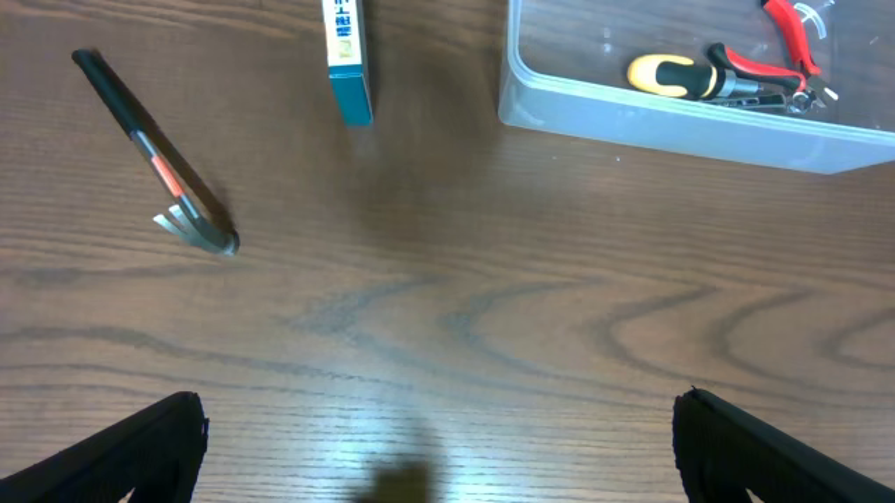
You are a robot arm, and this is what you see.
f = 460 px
Prompt: camera image wise should i go up or down to be aiming at the screwdriver
Response: up

